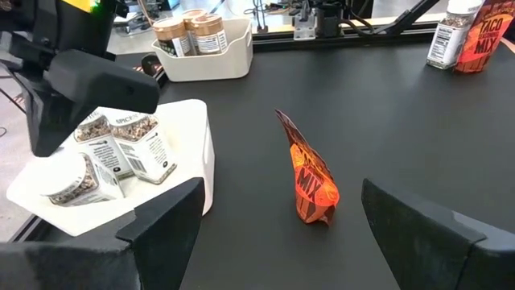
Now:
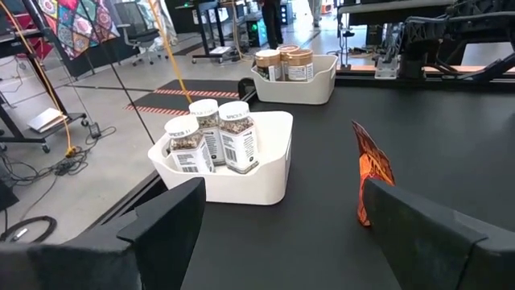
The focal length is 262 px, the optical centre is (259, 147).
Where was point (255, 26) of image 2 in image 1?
out of view
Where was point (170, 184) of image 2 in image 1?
[57, 225]
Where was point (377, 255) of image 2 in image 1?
[324, 256]
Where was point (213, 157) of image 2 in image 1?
[116, 170]
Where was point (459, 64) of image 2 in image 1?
[370, 16]
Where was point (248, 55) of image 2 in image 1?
[159, 20]
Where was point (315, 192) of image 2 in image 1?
[247, 191]
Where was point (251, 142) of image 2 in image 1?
[160, 145]
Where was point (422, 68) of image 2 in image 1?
[339, 25]
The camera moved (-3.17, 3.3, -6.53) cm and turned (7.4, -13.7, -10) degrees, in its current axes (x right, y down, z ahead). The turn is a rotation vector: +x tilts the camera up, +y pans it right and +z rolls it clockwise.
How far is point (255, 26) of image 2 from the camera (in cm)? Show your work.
In image 1: out of view, so can't triangulate
Depth: about 447.0 cm
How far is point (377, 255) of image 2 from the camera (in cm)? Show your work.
In image 1: (324, 256)
Lens distortion: small
With the camera's turn undone = (324, 256) rotated by (-7.4, 13.7, 10) degrees = (376, 328)
Disparity in y = 328 - 255 = 73 px
Pixels from centre = 328 - 147 = 181 px
Depth = (focal length * move down - pixels from centre * move ahead) / disparity = (262 * 3.3 - 181 * (-6.53)) / 73 = (864.6 - (-1181.93)) / 73 = 2046.53 / 73 = 28.0 cm
